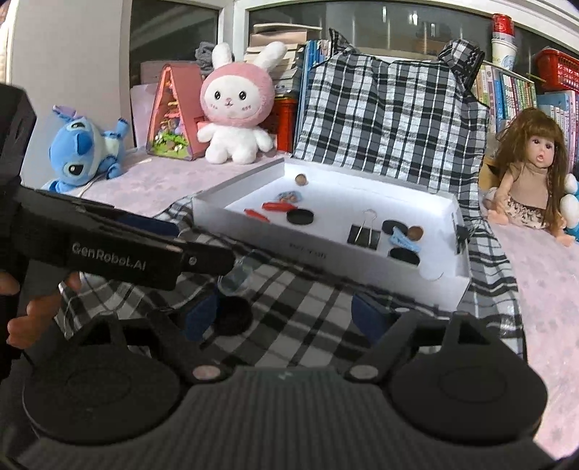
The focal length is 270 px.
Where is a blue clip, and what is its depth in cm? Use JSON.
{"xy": [398, 239], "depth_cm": 27.5}
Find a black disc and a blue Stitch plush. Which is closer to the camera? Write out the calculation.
Black disc: at (296, 216), depth: about 33.1 cm
Blue Stitch plush: at (83, 152), depth: about 42.1 cm
Compare the depths: 33.1 < 42.1
Answer: black disc
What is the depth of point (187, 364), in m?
0.06
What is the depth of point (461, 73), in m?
0.39
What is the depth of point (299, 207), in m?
0.37
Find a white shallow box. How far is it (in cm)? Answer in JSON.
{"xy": [338, 195], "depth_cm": 40.4}
